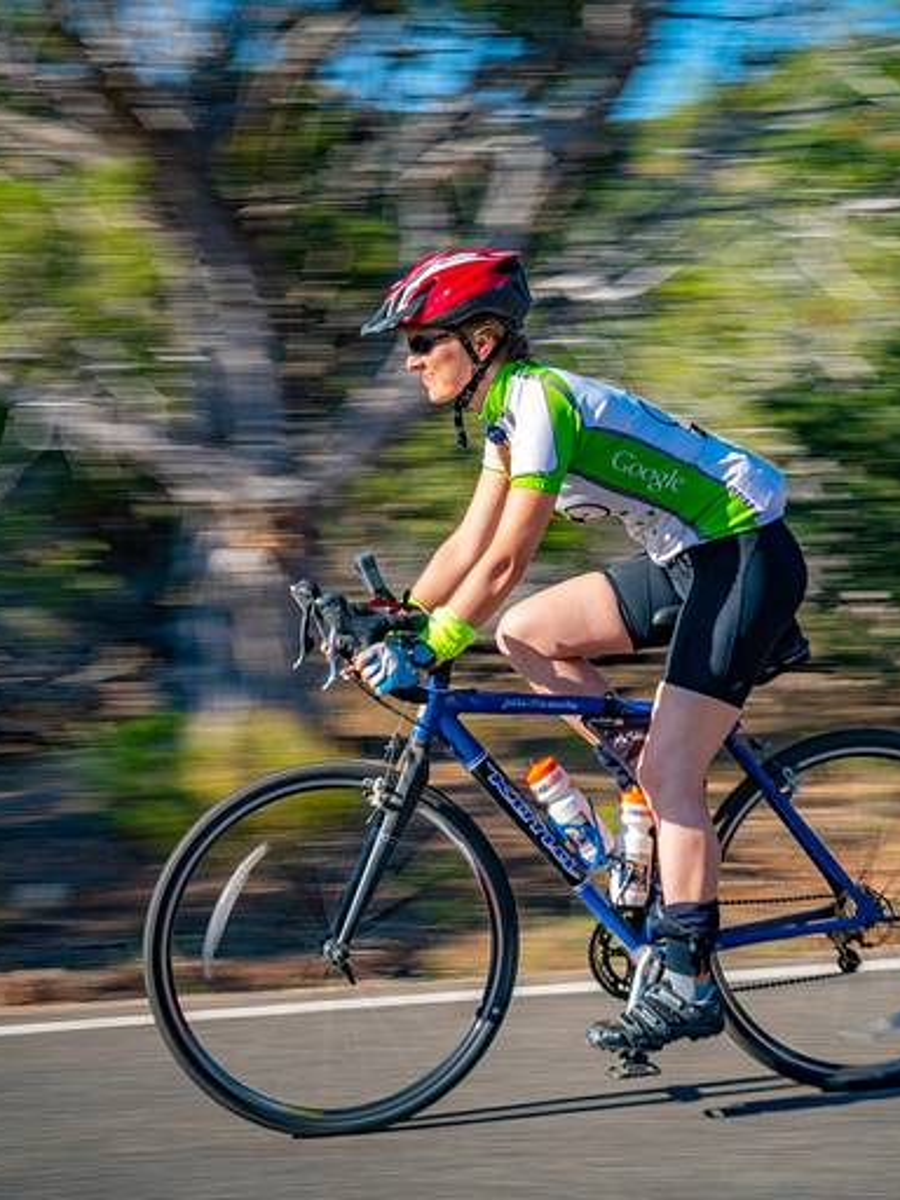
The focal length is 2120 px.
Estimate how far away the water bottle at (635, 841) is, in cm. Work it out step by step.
Opposite edges: (638, 787), (627, 912)
True size ≈ 30.2 cm
Size in pixels = √((638 − 627)² + (912 − 787)²) = 125 px
Depth = focal length × true size ÷ size in pixels = 2120 × 30.2 ÷ 125 = 512.2 cm
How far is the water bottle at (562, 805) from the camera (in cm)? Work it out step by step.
Opposite edges: (533, 761), (607, 862)
True size ≈ 29.5 cm
Size in pixels = √((607 − 533)² + (862 − 761)²) = 125 px
Depth = focal length × true size ÷ size in pixels = 2120 × 29.5 ÷ 125 = 500.3 cm
